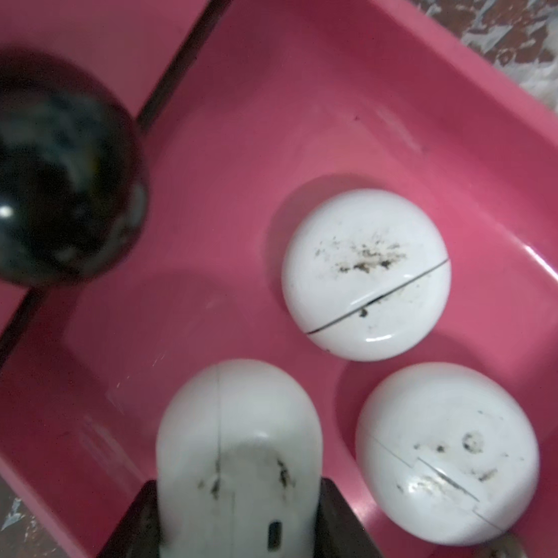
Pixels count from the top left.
the white earphone case at (239,445) vs the black round knob at (26,173) closer to fingers:
The white earphone case.
depth at the pulled-out pink drawer at (225,156):
13 centimetres.
TCP correction for the pulled-out pink drawer at (225,156):
Left 0 centimetres, then up 8 centimetres.
